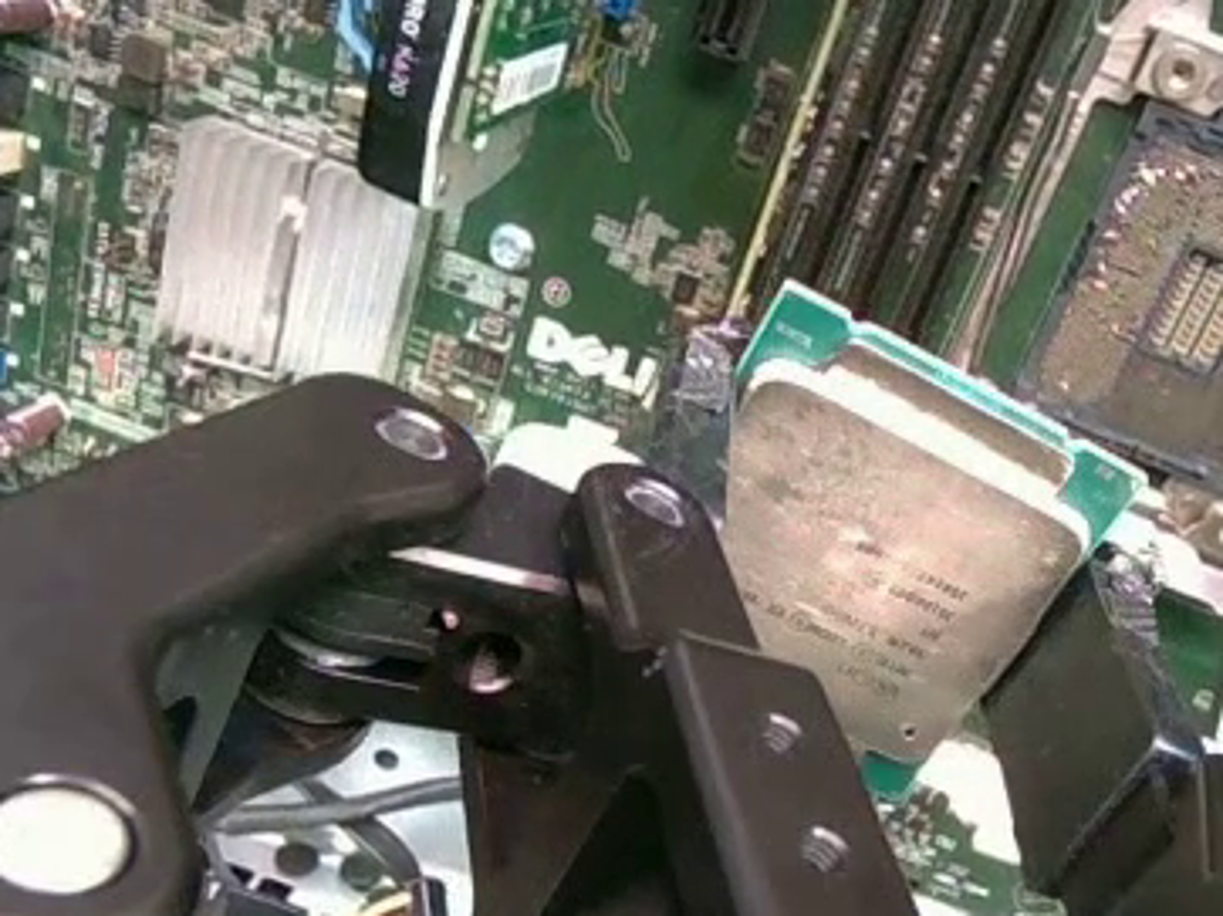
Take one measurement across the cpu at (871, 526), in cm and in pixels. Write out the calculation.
Physical size ≈ 4.3 cm
Edges: (731, 418), (1025, 645)
Size in the image = √((1025 - 731)² + (645 - 418)²) = 371 px
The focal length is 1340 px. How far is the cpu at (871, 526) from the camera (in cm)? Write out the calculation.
Distance = focal length · physical size / size in the image = 1340 · 4.3 / 371 = 15.5 cm
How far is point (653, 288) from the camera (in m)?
0.248
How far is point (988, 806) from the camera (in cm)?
29.2
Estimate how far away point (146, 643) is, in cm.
7.6
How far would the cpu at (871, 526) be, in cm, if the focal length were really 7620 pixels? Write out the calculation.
Distance = focal length · physical size / size in the image = 7620 · 4.3 / 371 = 88.3 cm
